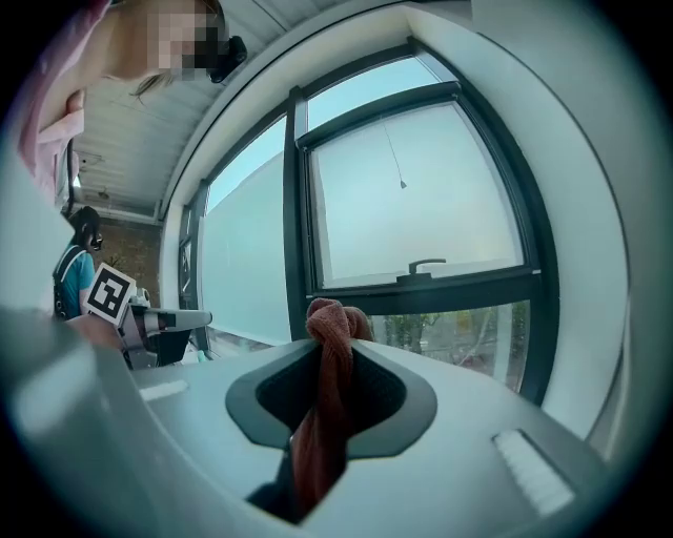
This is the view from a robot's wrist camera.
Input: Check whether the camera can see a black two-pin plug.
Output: No
